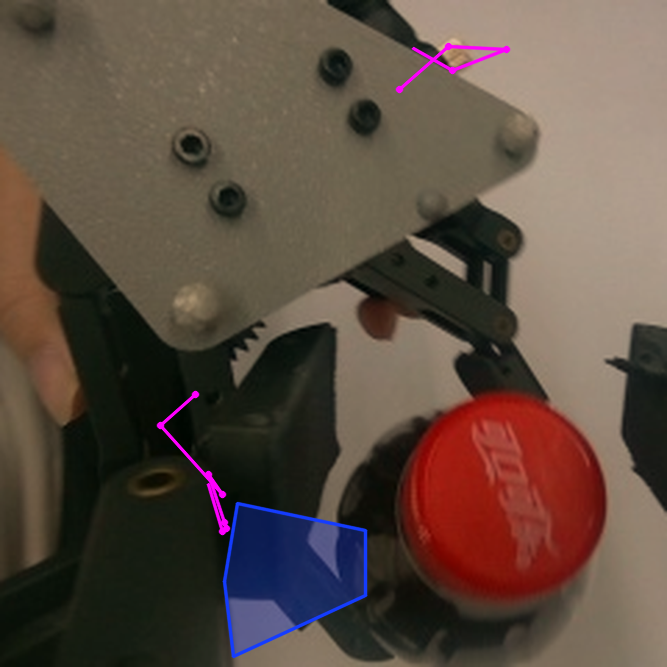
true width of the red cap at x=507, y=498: 29 mm
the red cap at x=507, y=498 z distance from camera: 79 mm
